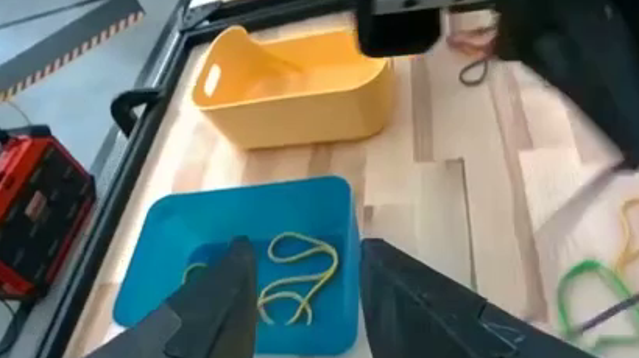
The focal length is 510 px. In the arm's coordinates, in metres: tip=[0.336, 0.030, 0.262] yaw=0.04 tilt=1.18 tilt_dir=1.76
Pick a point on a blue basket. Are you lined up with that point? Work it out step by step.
Blue basket: pixel (247, 217)
Going straight down, the gripper lands: below the image
Gap right in the image ≈ -0.111 m
Gap up in the image ≈ 0.231 m
Image right, in the arm's axes = (cos(yaw), sin(yaw)) = (cos(0.04), sin(0.04)) = (0.999, 0.040)
Image up, in the arm's axes = (-sin(yaw), cos(yaw)) = (-0.040, 0.999)
Move = gap right × image right + gap up × image up = -0.111 × (0.999, 0.040) + 0.231 × (-0.040, 0.999) = (-0.120, 0.226) m
Target = tip + move = (0.336, 0.030) + (-0.120, 0.226) = (0.216, 0.256) m
Length of the move = √((-0.120)² + 0.226²) = 0.256 m
Lined up (within 0.02 m)? 0.256 ≥ 0.02, so no
